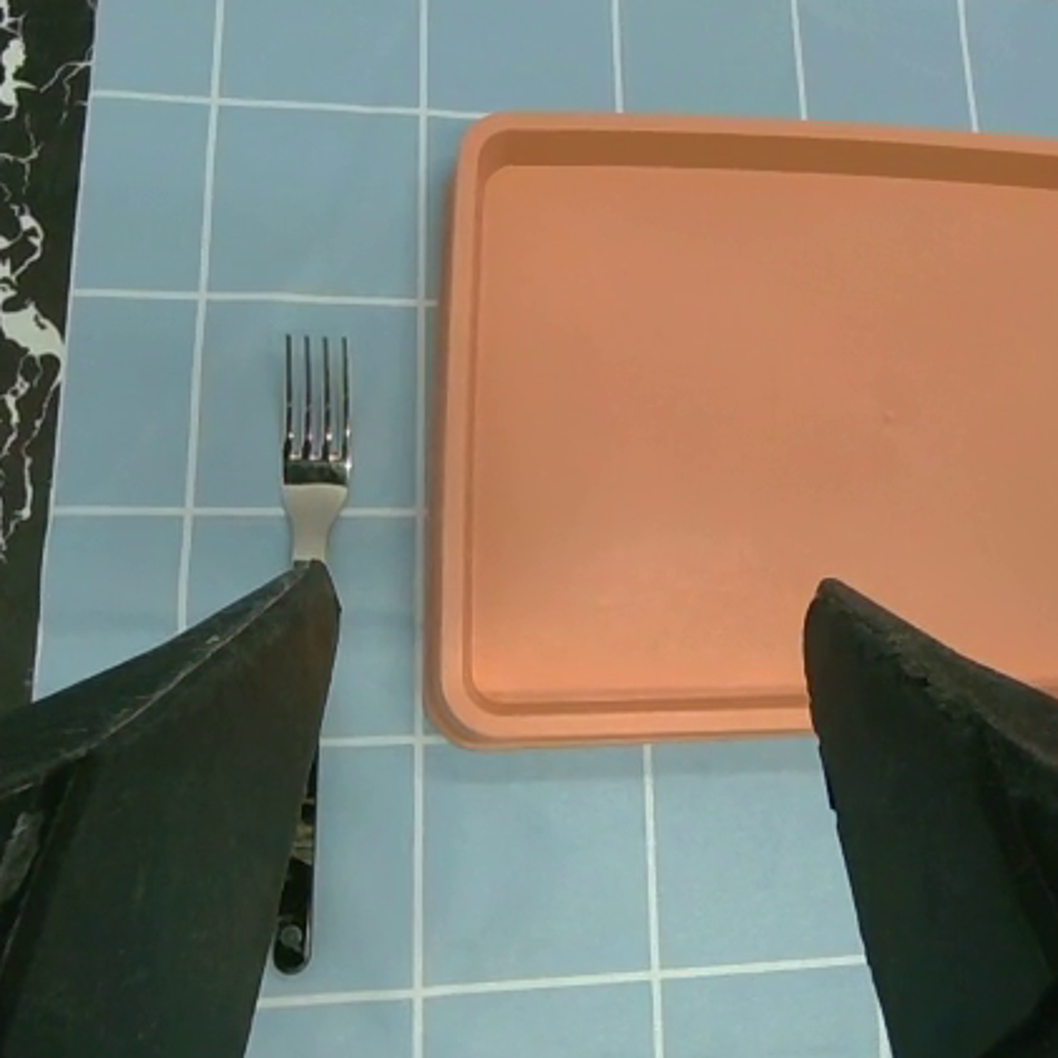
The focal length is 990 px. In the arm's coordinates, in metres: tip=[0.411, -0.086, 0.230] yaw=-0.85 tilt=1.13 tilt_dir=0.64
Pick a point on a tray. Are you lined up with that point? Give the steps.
Tray: at (971, 378)
Going straight down, the gripper lands at: (472, 670)
Error right in the picture ≈ 0.194 m
Error up in the picture ≈ 0.117 m
Picture right, in the arm's axes = (cos(yaw), sin(yaw)) = (cos(-0.85), sin(-0.85)) = (0.660, -0.751)
Picture up, in the arm's axes = (-sin(yaw), cos(yaw)) = (0.751, 0.660)
Move = error right · picture right + error up · picture up = 0.194 · (0.660, -0.751) + 0.117 · (0.751, 0.660) = (0.216, -0.068) m
New position = tip + move = (0.411, -0.086) + (0.216, -0.068) = (0.627, -0.154) m
Distance to move = √(0.216² + (-0.068)²) = 0.226 m
Lined up (within 0.02 m)? 0.226 ≥ 0.02, so no
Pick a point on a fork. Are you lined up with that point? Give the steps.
Fork: at (317, 443)
Going straight down, the gripper lands at: (472, 670)
Error right in the picture ≈ -0.058 m
Error up in the picture ≈ 0.081 m
Picture right, in the arm's axes = (cos(yaw), sin(yaw)) = (cos(-0.85), sin(-0.85)) = (0.660, -0.751)
Picture up, in the arm's axes = (-sin(yaw), cos(yaw)) = (0.751, 0.660)
Move = error right · picture right + error up · picture up = -0.058 · (0.660, -0.751) + 0.081 · (0.751, 0.660) = (0.023, 0.097) m
New position = tip + move = (0.411, -0.086) + (0.023, 0.097) = (0.434, 0.011) m
Distance to move = √(0.023² + 0.097²) = 0.100 m
Lined up (within 0.02 m)? 0.100 ≥ 0.02, so no
